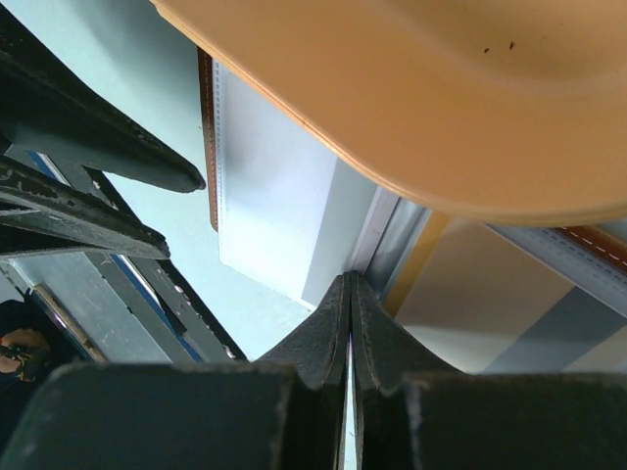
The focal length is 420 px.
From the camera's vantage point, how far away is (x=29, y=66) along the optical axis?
12.3cm

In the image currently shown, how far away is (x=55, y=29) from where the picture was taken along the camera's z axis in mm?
204

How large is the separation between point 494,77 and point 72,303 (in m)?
0.57

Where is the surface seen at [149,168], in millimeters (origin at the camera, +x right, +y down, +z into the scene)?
(-53, -22, 143)

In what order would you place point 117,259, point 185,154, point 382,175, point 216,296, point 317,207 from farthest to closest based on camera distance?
point 117,259 → point 216,296 → point 185,154 → point 317,207 → point 382,175

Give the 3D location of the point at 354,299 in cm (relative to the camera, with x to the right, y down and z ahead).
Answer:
(1.1, 1.8, 11.7)

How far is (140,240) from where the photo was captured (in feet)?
0.43

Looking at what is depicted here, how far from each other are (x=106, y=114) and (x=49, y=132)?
0.085 feet

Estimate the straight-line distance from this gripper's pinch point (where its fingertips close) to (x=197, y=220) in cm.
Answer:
9.8

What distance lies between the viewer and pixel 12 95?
131 mm

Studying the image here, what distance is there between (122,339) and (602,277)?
47.5cm

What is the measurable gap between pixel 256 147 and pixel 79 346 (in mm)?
614

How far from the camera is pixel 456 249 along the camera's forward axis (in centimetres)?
10.2

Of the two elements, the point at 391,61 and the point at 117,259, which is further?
the point at 117,259

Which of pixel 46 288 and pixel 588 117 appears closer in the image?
pixel 588 117

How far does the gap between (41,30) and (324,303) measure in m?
0.20

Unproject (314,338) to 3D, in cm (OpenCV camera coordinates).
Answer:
(0.1, 2.2, 8.9)

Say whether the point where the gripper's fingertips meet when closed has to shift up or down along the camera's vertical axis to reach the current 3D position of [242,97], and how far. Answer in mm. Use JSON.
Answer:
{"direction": "up", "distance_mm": 54}

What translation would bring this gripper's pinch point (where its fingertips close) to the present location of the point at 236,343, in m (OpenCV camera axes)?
(-0.061, 0.051, 0.122)

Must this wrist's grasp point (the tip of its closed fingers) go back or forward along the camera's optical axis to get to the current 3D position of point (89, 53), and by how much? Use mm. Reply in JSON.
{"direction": "forward", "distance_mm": 46}

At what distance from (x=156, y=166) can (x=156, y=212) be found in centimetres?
10.7

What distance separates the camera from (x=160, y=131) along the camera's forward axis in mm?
191

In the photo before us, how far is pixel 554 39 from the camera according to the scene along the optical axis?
0.07 metres

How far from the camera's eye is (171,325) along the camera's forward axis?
0.32 m

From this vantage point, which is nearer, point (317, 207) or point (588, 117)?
point (588, 117)

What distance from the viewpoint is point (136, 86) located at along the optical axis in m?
0.18

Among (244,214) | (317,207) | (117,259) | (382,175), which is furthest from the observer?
(117,259)
